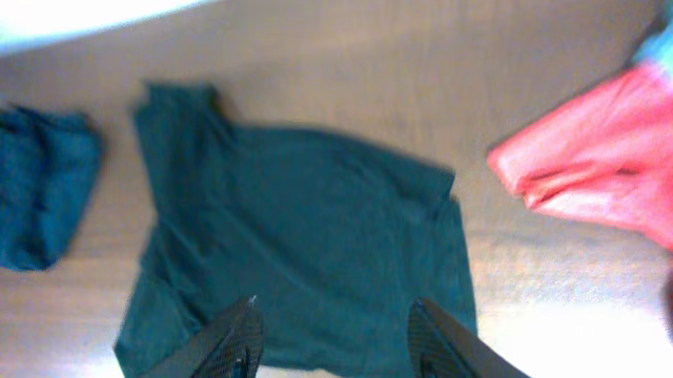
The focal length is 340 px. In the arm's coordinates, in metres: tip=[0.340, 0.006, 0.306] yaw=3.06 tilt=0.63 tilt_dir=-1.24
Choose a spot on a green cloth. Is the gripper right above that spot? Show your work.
Green cloth: pixel (309, 219)
Going straight down, the gripper lands at: (411, 256)
Gap right in the picture ≈ -0.129 m
Gap up in the picture ≈ 0.044 m
Picture right, in the arm's axes = (cos(yaw), sin(yaw)) = (cos(3.06), sin(3.06)) = (-0.997, 0.082)
Picture up, in the arm's axes = (-sin(yaw), cos(yaw)) = (-0.082, -0.997)
Move = gap right × picture right + gap up × picture up = -0.129 × (-0.997, 0.082) + 0.044 × (-0.082, -0.997) = (0.125, -0.054) m
Target = tip + move = (0.340, 0.006) + (0.125, -0.054) = (0.465, -0.048) m
Length of the move = √(0.125² + (-0.054)²) = 0.136 m
Lined up (within 0.02 m)? 0.136 ≥ 0.02, so no
